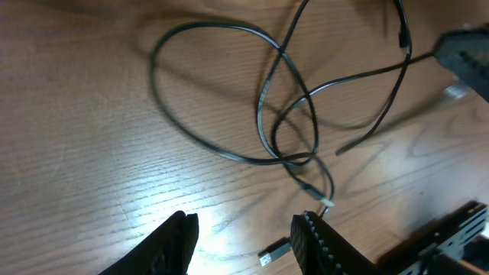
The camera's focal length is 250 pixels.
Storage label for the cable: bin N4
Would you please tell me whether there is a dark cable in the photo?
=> Yes, there is a dark cable in the photo.
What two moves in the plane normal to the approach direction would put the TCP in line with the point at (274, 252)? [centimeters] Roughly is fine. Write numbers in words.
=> Three centimetres right, then seventeen centimetres down
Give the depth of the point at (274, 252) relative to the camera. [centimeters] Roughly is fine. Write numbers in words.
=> Twenty-nine centimetres
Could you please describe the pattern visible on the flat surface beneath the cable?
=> Wood grain
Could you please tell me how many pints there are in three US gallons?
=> There are 24 US pints in three US gallons.
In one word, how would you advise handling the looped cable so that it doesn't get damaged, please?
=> Gently
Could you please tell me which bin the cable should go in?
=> The cable should go in bin N4.
